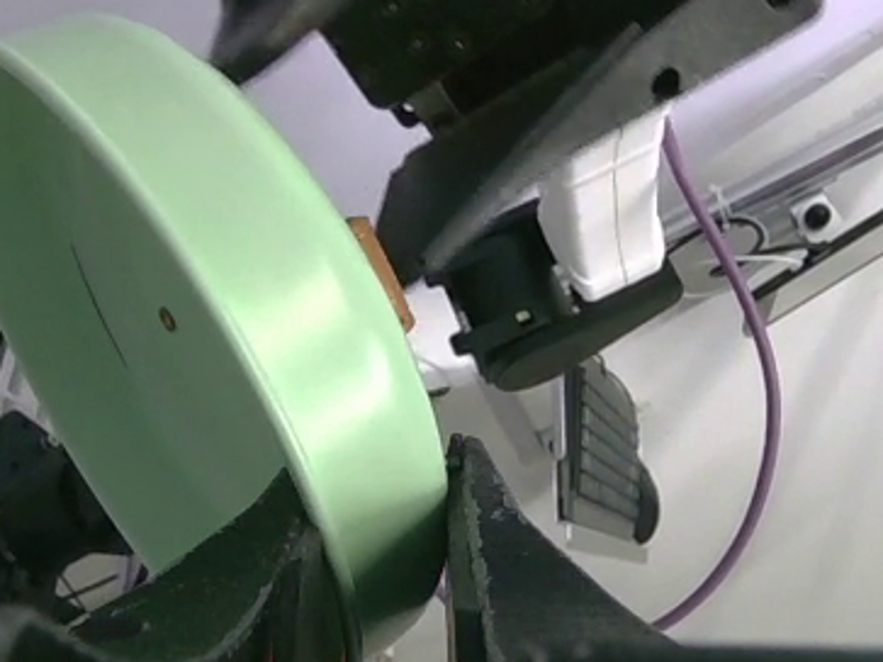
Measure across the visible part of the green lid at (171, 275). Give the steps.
Real span ≈ 8.4 cm
Edge pixels: (31, 32), (383, 643)
Apparent span = √((383 - 31)² + (643 - 32)²) = 705 px
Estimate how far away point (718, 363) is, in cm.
105.4
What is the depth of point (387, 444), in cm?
11.0
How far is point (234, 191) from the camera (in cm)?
10.2
